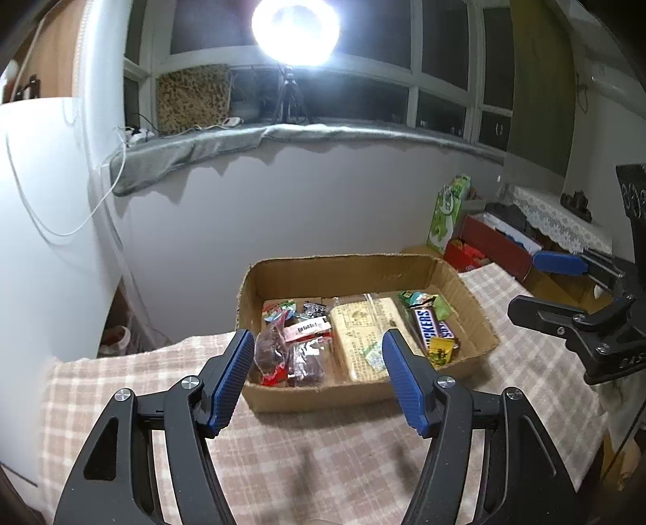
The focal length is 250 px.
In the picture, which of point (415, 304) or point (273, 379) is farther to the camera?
point (415, 304)

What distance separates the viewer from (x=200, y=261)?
2.108 feet

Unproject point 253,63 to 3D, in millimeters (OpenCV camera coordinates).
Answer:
(-323, -1026, 895)

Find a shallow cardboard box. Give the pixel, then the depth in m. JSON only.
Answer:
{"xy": [365, 270], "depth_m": 0.324}

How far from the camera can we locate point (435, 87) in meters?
1.30

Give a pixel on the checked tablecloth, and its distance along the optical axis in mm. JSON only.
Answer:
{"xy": [323, 452], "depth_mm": 176}

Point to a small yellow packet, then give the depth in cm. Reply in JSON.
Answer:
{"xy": [439, 350], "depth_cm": 23.1}

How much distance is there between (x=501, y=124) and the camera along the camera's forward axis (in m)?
1.41

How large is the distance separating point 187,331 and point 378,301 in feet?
2.38

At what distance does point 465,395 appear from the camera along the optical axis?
6.3cm

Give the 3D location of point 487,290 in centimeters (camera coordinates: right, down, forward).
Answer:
(29.4, 3.8, 36.1)

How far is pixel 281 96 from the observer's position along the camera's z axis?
60.1cm

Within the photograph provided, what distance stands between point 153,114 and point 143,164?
720 mm

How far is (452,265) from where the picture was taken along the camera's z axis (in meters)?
0.84

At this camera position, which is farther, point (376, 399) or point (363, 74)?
point (363, 74)

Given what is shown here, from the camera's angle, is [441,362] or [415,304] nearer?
[441,362]

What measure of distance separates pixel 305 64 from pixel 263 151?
0.93 meters

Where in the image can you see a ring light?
[294,28]

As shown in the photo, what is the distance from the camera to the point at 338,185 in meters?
0.68

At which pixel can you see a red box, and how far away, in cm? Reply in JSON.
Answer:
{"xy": [496, 246], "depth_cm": 70.5}

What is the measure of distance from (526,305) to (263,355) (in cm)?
20.7

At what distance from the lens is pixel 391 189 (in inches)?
29.72

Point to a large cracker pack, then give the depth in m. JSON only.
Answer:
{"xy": [367, 330], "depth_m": 0.248}
